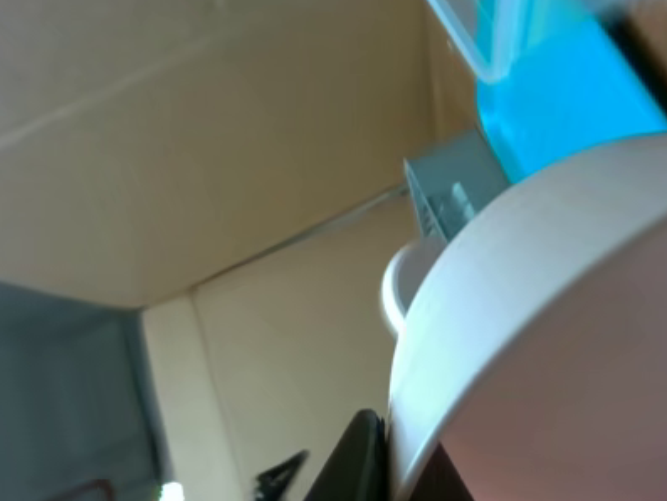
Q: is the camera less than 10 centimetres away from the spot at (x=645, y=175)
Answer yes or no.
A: Yes
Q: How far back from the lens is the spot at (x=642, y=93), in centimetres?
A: Approx. 26.9 centimetres
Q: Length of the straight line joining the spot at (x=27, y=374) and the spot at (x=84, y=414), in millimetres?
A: Approx. 356 millimetres
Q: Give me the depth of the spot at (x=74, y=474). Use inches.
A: Approx. 111.4 inches
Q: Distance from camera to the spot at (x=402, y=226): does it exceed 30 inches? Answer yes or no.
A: Yes
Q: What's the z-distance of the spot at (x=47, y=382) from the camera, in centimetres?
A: Approx. 283.9 centimetres
